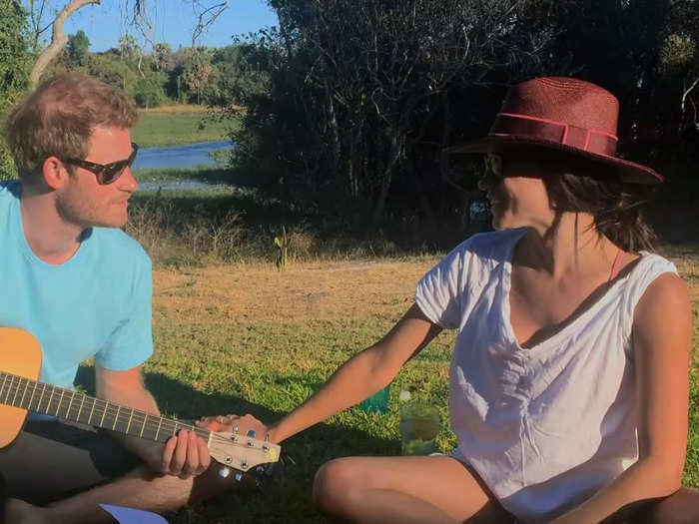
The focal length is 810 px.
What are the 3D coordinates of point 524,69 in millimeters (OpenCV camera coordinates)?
(2229, -2452, 10352)

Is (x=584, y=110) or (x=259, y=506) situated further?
(x=259, y=506)

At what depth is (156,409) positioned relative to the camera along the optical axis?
7.72ft

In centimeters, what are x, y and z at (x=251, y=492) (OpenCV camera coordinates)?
(-33, 77, 273)

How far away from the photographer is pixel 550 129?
75.4 inches

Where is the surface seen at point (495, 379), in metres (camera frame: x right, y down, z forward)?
(0.37, 0.29, 2.04)

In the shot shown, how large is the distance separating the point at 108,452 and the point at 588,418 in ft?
4.39

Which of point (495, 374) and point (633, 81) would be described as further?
point (633, 81)

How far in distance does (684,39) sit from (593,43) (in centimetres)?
111

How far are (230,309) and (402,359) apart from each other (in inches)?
130

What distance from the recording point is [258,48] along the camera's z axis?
37.7ft

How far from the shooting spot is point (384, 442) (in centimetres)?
327

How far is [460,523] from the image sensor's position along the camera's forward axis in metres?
2.06

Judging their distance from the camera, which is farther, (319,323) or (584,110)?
(319,323)

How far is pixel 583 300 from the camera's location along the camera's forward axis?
6.51 feet

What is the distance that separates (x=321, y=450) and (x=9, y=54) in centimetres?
474

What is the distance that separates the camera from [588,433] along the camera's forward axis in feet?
6.30

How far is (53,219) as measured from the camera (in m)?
2.10

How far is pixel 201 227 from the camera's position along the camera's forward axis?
8.37m

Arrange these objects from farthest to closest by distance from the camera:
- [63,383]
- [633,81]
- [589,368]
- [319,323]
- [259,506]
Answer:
[633,81] → [319,323] → [259,506] → [63,383] → [589,368]

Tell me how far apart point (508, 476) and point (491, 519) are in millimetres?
152

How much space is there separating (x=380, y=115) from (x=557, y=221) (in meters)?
8.98

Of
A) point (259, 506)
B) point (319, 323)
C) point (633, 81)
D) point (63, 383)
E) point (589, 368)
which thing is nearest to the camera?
point (589, 368)
